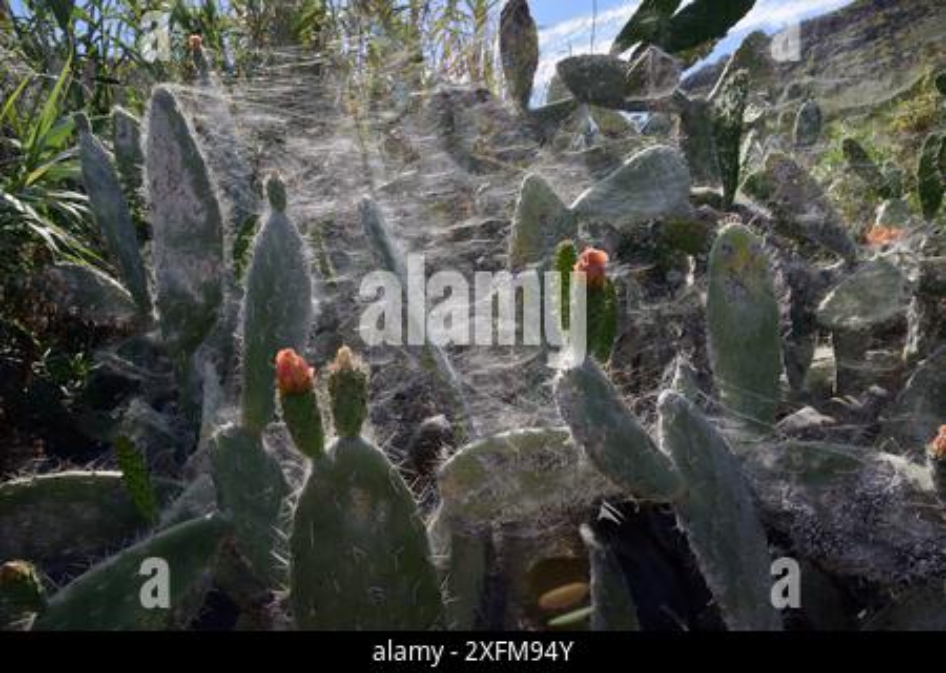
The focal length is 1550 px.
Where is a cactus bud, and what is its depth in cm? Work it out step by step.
Pixel: (299, 402)
Edge pixels: (286, 350), (314, 457)
Apparent size = √((314 - 286)² + (457 - 350)²) = 111 px
True size ≈ 10.0 cm
Distance from the camera = focal length · true size / apparent size = 1550 · 10.0 / 111 = 139.6 cm
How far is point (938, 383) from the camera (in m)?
1.781
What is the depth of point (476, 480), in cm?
154.7
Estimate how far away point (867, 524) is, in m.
1.560
